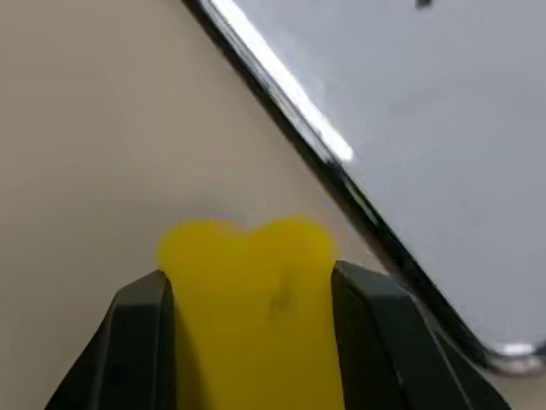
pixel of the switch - switch not found
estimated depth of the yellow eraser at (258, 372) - 9 centimetres
